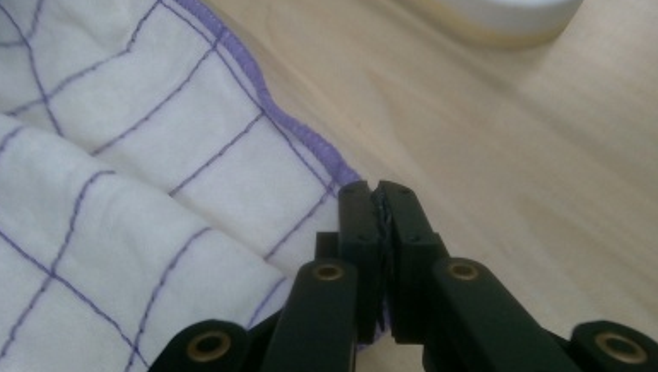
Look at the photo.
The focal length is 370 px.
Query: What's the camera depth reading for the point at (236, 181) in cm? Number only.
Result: 15.8
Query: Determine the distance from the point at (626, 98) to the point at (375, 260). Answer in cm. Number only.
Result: 15.1
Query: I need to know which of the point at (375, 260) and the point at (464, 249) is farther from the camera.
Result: point at (464, 249)
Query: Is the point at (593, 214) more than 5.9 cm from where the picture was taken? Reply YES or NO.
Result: YES
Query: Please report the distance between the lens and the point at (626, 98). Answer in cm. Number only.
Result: 15.4
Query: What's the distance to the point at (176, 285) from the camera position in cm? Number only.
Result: 12.1
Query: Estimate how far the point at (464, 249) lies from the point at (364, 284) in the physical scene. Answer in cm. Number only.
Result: 7.5
